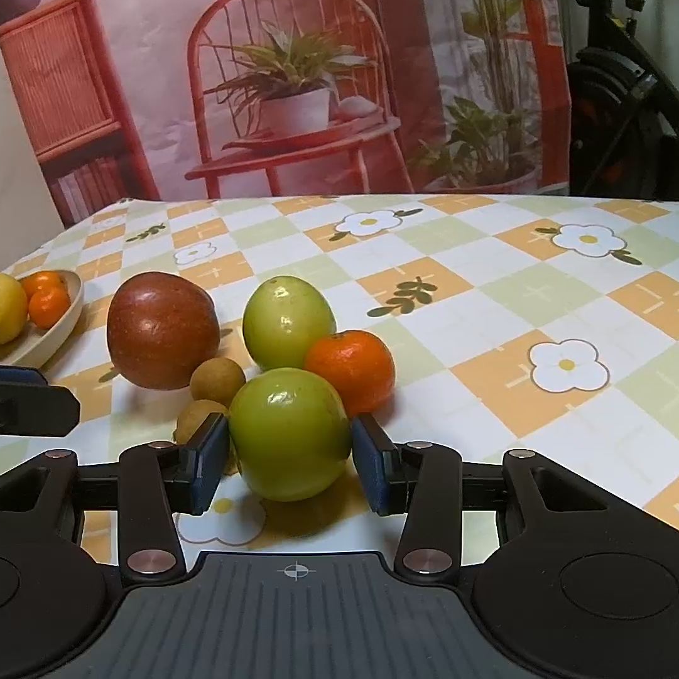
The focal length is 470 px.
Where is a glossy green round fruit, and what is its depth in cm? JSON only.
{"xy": [289, 426], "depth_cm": 13.4}
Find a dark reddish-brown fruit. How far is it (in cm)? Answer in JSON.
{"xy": [160, 321], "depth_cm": 21.7}
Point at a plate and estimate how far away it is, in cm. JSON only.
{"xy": [34, 347], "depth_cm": 26.8}
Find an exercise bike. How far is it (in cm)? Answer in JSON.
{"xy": [638, 140], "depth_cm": 85.1}
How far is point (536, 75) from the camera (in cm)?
91.0
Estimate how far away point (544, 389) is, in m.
0.18
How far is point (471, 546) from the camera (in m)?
0.12
